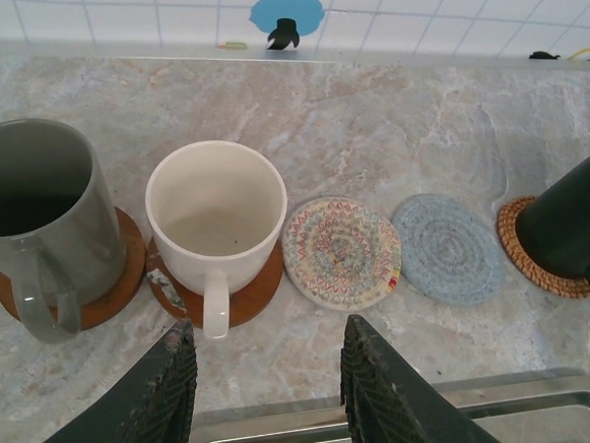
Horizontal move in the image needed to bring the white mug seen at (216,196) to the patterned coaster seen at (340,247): right.
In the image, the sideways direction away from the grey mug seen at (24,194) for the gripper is right.
